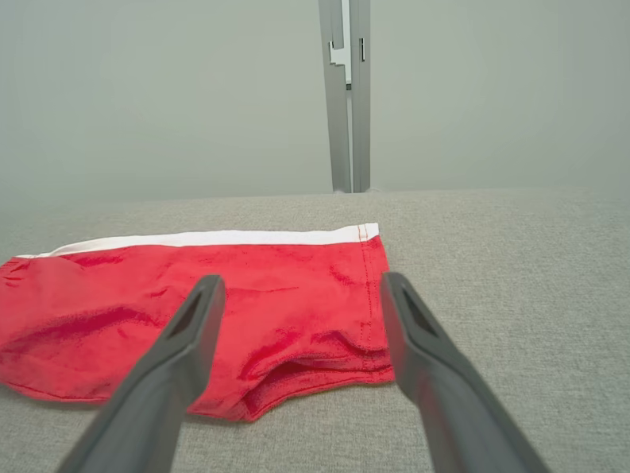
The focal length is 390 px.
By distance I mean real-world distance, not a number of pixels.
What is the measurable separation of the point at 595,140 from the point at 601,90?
0.082 metres

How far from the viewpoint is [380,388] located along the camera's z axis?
22.7cm

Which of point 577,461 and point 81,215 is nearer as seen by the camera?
point 577,461

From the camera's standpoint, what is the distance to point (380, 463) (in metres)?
0.193

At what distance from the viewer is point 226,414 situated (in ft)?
0.678

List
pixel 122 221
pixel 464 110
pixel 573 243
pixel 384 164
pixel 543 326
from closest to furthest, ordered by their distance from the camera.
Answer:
pixel 543 326 < pixel 573 243 < pixel 122 221 < pixel 464 110 < pixel 384 164

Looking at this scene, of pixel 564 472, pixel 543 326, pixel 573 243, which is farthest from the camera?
pixel 573 243

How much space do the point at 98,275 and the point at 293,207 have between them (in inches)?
8.77

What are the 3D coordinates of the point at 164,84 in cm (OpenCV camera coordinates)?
(-28.2, -28.4, 72.7)

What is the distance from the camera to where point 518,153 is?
723mm

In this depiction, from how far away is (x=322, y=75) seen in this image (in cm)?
69.4

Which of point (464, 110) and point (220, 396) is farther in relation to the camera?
point (464, 110)

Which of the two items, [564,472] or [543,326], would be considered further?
[543,326]

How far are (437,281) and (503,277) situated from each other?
4.9 centimetres

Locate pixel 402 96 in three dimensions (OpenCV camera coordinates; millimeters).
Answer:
(150, -241, 701)

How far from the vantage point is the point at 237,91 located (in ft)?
2.365

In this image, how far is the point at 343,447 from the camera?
20.0 cm

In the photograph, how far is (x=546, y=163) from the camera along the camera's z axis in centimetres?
72.4

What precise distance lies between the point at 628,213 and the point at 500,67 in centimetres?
37.0

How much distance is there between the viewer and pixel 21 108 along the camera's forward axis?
0.782 meters

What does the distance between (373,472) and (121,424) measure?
0.166 m

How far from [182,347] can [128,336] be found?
0.195m

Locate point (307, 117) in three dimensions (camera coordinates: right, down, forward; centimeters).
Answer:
(-1.5, -21.8, 73.1)
